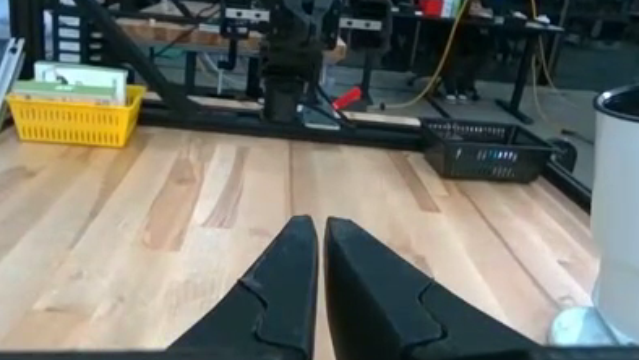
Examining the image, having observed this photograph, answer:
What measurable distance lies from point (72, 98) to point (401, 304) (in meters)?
0.62

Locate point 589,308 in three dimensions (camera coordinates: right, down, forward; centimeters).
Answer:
(20.6, 9.8, 42.5)

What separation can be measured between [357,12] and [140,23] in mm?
1325

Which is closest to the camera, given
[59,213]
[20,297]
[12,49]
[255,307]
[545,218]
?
[255,307]

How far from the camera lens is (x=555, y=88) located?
4.79 metres

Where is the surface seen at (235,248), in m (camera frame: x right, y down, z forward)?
(-0.074, 0.060, 0.461)

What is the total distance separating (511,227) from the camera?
0.58 meters

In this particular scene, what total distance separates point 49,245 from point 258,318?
42.1 centimetres

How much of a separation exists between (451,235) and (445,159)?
16.6 cm

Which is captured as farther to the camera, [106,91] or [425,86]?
[425,86]

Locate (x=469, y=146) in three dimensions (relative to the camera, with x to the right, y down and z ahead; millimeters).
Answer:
(185, -42, 674)

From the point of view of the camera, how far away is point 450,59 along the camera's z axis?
14.680 feet

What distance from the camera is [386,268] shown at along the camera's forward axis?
8.3 centimetres

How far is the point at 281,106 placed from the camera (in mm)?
751

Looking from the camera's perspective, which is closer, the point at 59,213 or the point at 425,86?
the point at 59,213

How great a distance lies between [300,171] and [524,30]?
13.706 ft

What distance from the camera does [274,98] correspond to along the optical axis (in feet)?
2.45

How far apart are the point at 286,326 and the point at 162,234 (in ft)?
1.40

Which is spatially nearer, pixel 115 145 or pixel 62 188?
pixel 62 188

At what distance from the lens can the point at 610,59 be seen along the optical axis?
4.59m

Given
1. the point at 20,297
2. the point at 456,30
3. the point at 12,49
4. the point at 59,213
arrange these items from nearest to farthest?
the point at 20,297 < the point at 59,213 < the point at 12,49 < the point at 456,30

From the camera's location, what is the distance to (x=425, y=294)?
0.07 m

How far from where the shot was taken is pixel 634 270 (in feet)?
1.09
